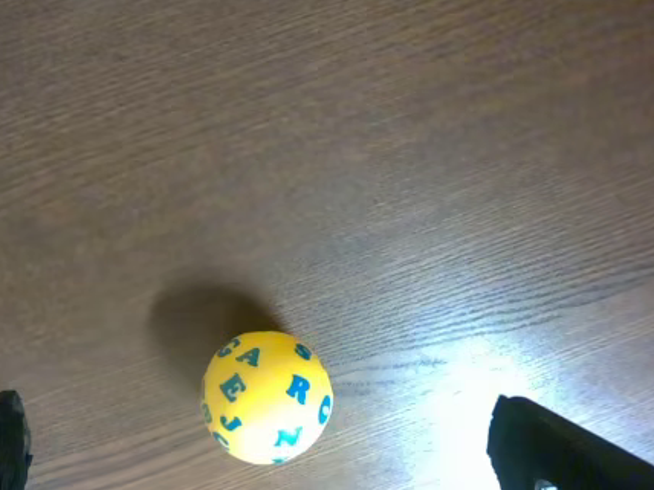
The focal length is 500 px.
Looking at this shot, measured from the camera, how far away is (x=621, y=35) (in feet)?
0.99

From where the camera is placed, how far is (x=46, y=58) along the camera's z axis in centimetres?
23.4

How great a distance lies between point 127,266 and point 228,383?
0.09 metres

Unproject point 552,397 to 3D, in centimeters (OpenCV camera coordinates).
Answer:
(14.1, 9.7, 33.3)

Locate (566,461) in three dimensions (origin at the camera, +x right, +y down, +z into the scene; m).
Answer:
(0.035, 0.032, 0.079)

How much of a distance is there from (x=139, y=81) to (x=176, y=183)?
2.21 inches

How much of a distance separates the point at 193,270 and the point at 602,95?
0.841ft

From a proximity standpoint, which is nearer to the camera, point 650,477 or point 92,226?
point 650,477

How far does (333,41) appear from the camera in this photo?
0.27 m

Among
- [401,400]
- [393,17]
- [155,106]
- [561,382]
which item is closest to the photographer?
[155,106]

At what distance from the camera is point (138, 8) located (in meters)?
0.24

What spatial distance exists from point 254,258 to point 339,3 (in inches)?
5.69

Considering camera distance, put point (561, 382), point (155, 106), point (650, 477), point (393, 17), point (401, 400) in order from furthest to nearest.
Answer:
1. point (561, 382)
2. point (401, 400)
3. point (393, 17)
4. point (155, 106)
5. point (650, 477)

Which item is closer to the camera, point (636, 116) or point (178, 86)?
point (178, 86)

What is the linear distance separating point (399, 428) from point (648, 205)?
20.3 cm

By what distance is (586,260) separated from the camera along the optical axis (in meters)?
0.32

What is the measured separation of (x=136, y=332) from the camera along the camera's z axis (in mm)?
267

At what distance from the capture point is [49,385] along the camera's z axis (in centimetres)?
26.1

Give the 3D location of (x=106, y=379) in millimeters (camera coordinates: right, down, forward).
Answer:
(-125, 76, 268)

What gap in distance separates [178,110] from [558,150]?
0.719 ft

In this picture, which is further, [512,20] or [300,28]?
[512,20]

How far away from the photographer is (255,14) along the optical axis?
0.835ft

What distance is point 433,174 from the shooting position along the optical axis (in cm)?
29.1
